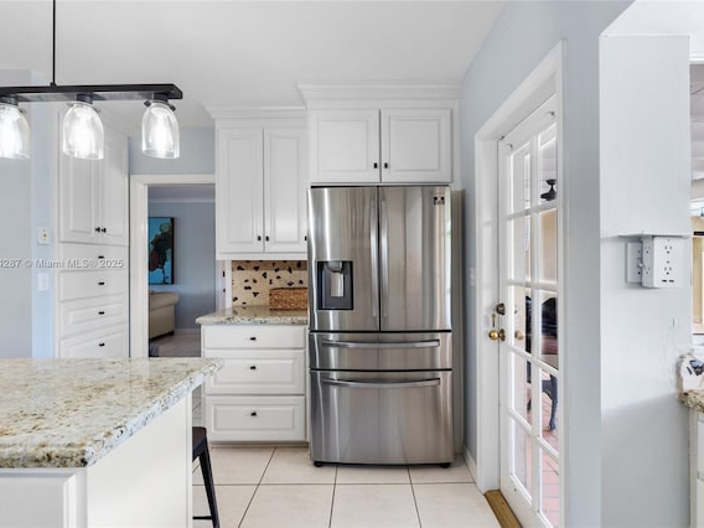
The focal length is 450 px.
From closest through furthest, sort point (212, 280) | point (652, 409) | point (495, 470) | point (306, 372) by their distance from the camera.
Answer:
point (652, 409) → point (495, 470) → point (306, 372) → point (212, 280)

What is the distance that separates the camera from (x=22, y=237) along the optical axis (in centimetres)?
255

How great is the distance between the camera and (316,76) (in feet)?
8.74

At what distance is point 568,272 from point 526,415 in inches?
35.4

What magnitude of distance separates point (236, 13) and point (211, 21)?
0.48ft

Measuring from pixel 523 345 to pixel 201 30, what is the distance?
2.10 meters

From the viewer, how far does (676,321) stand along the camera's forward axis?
1.21 meters

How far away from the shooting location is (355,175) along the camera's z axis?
2838 mm

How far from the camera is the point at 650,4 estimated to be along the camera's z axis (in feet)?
3.63

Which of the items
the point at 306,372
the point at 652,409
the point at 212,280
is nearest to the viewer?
the point at 652,409

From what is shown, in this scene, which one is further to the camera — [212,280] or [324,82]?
[212,280]

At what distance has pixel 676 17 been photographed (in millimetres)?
1154

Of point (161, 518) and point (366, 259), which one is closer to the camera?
point (161, 518)

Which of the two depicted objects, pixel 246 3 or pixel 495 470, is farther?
pixel 495 470

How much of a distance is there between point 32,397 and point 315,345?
1.60 metres

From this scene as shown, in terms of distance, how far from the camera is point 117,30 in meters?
2.16

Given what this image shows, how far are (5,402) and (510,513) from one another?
2.08 m

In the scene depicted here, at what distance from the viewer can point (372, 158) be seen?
283 centimetres

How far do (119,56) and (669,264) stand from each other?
8.65 ft

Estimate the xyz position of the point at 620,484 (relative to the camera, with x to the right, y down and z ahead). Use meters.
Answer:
(0.74, 0.60, 1.22)

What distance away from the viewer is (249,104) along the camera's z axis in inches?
122

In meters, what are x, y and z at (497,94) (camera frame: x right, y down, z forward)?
(0.67, -0.78, 2.07)

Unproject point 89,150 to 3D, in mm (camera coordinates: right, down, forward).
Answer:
(-841, -364, 1468)
